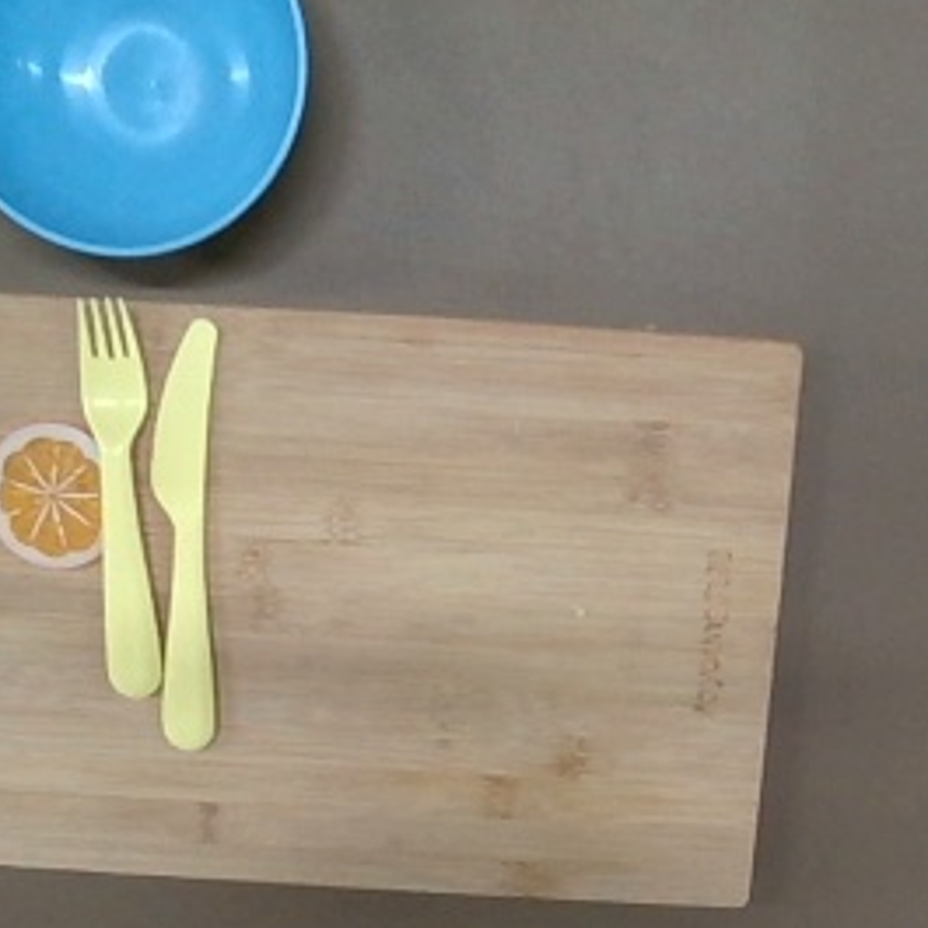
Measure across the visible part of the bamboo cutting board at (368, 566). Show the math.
Physical span ≈ 23.6 cm
Opposite edges: (348, 883), (385, 317)
Span in the image = √((385 − 348)² + (883 − 317)²) = 567 px
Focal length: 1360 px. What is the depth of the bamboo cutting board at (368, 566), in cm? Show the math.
Distance from the camera = focal length × physical span ÷ span in the image = 1360 × 23.6 ÷ 567 = 56.6 cm
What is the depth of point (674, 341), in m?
0.532
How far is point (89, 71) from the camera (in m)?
0.508
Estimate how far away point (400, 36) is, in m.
0.521
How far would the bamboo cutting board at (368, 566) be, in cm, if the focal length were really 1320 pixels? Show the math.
Distance from the camera = focal length × physical span ÷ span in the image = 1320 × 23.6 ÷ 567 = 54.9 cm
